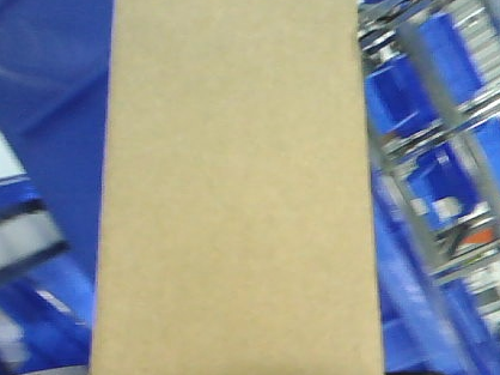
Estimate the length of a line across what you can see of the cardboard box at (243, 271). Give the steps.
Real span ≈ 4.6 cm
Edge pixels: (98, 271), (376, 271)
Span in the image = 376 − 98 = 278 px
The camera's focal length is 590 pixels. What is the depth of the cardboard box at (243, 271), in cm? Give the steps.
Depth = focal length × real span / span in the image = 590 × 4.6 / 278 = 9.8 cm
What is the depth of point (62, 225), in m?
0.344
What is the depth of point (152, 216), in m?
0.098
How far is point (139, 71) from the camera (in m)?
0.106
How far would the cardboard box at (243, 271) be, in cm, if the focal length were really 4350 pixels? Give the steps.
Depth = focal length × real span / span in the image = 4350 × 4.6 / 278 = 72.0 cm
